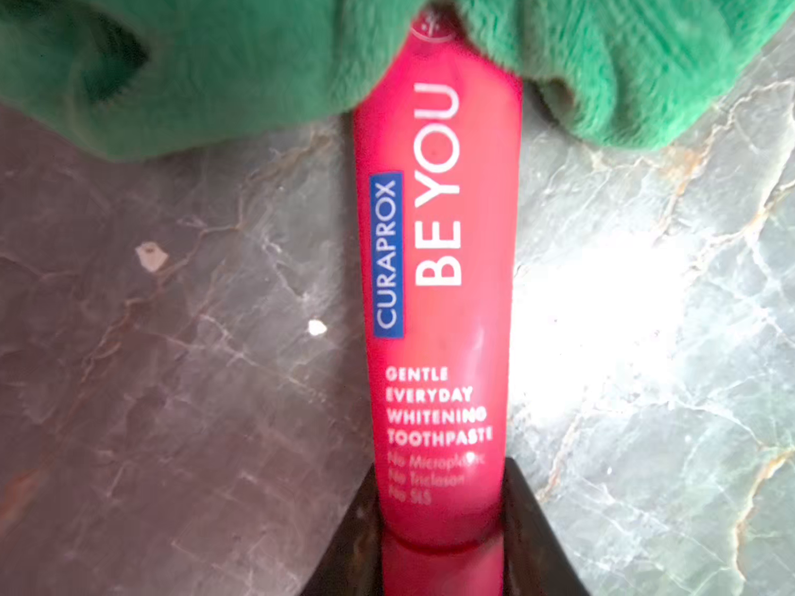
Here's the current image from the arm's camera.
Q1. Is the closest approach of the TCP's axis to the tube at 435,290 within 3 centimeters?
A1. no

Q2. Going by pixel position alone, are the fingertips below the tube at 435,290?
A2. yes

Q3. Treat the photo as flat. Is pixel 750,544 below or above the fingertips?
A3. below

